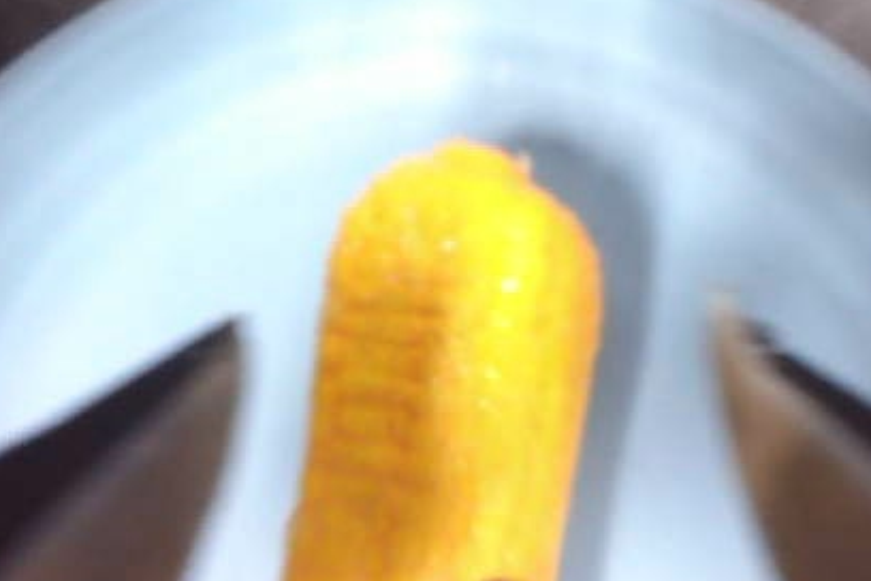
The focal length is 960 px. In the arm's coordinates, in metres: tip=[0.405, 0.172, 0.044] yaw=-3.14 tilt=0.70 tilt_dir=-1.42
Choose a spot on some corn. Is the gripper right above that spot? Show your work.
Corn: at (449, 434)
Spot straight below the gripper: (484, 339)
Error right in the image ≈ -0.004 m
Error up in the image ≈ -0.013 m
Image right, in the arm's axes = (cos(yaw), sin(yaw)) = (cos(-3.14), sin(-3.14)) = (-1.000, -0.002)
Image up, in the arm's axes = (-sin(yaw), cos(yaw)) = (0.002, -1.000)
Move = error right × image right + error up × image up = -0.004 × (-1.000, -0.002) + (-0.013) × (0.002, -1.000) = (0.004, 0.013) m
Target = tip + move = (0.405, 0.172) + (0.004, 0.013) = (0.409, 0.185) m
Length of the move = √(0.004² + 0.013²) = 0.014 m
Lined up (within 0.02 m)? 0.014 < 0.02, so yes
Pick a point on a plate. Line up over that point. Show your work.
Plate: at (60, 201)
Spot straight below the gripper: (484, 339)
Error right in the image ≈ -0.075 m
Error up in the image ≈ 0.025 m
Image right, in the arm's axes = (cos(yaw), sin(yaw)) = (cos(-3.14), sin(-3.14)) = (-1.000, -0.002)
Image up, in the arm's axes = (-sin(yaw), cos(yaw)) = (0.002, -1.000)
Move = error right × image right + error up × image up = -0.075 × (-1.000, -0.002) + 0.025 × (0.002, -1.000) = (0.075, -0.025) m
Target = tip + move = (0.405, 0.172) + (0.075, -0.025) = (0.480, 0.147) m
Length of the move = √(0.075² + (-0.025)²) = 0.079 m
Lined up before the move (within 0.02 m)? 0.079 ≥ 0.02, so no
